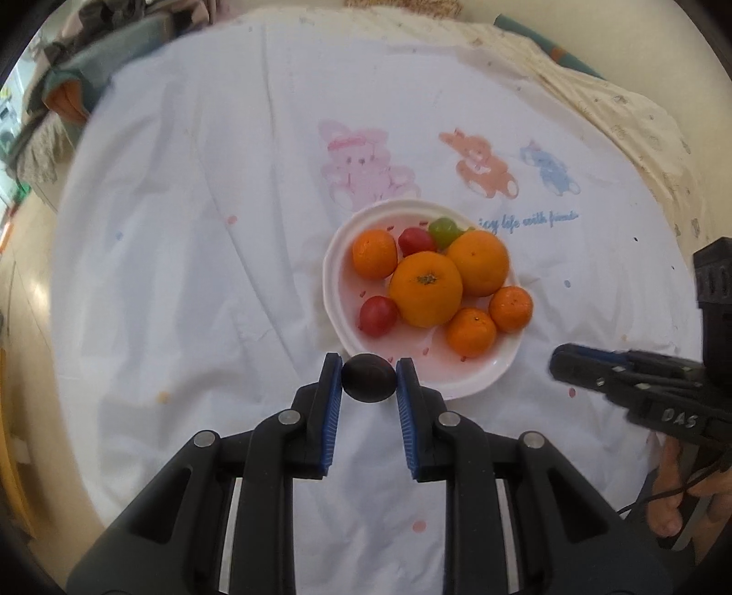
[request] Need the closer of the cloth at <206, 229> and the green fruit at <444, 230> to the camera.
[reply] cloth
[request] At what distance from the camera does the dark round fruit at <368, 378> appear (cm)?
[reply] 11.5
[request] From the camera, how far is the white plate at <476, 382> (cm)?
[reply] 21.4
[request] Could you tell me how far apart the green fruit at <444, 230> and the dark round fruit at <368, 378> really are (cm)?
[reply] 19.3
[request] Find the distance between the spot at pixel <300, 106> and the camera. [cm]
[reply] 32.1
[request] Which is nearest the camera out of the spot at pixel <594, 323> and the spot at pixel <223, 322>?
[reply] spot at pixel <223, 322>
